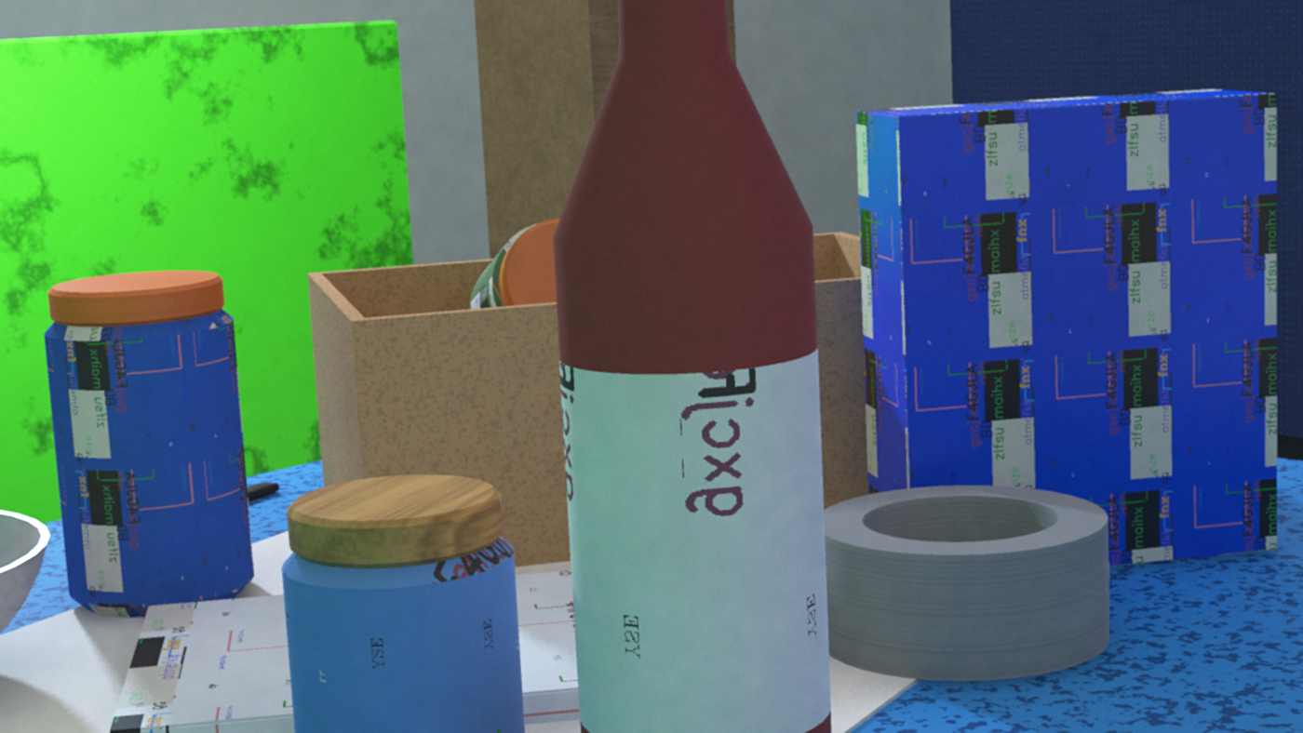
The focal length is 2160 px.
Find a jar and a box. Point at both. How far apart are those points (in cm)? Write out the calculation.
Jar: at (402, 608), depth ≈ 65.3 cm
Box: at (1079, 309), depth ≈ 92.2 cm
Gap in the image plane ≈ 27.5 cm
Depth gap = 92.2 - 65.3 = 26.9 cm
Straight-line distance = √(gap in the image plane² + depth gap²) = √(27.5² + 26.9²) = 38.5 cm
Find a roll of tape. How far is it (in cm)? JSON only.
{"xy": [966, 585], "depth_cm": 79.2}
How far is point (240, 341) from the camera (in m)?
2.408
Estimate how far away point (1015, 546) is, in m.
0.798
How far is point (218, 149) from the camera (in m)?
2.366
